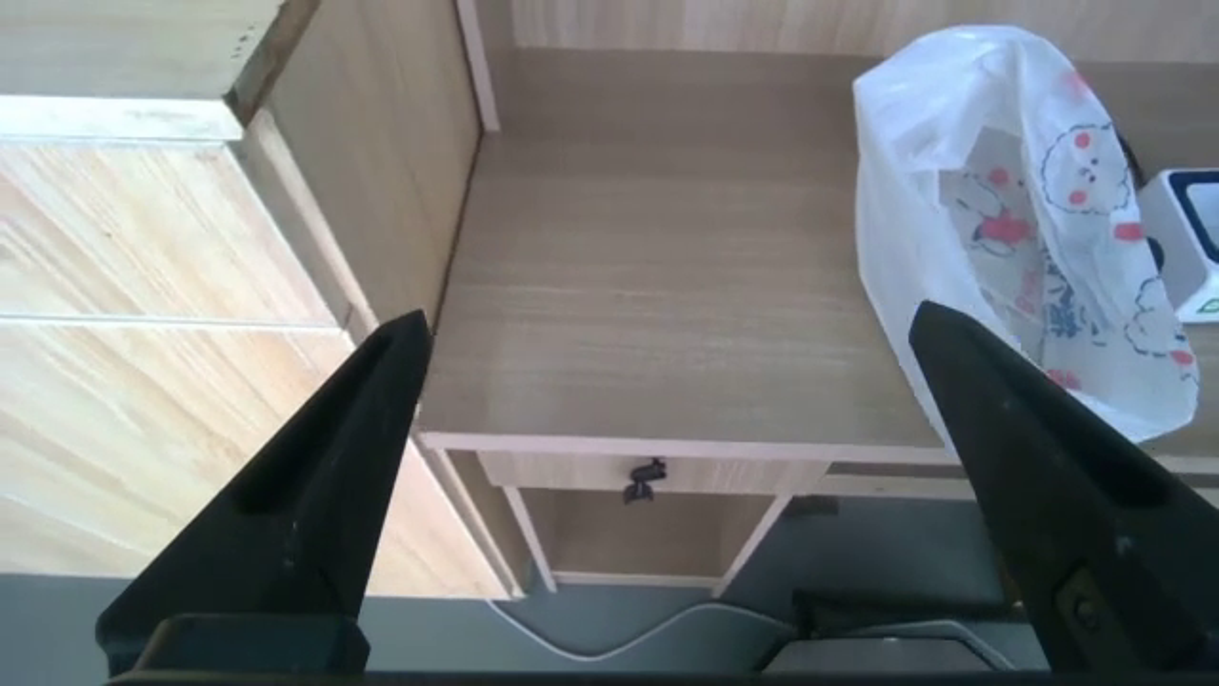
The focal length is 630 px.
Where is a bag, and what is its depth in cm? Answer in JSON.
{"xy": [1029, 210], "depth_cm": 52.1}
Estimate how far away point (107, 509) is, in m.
0.64
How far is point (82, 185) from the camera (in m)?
0.26
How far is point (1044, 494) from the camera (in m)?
0.09
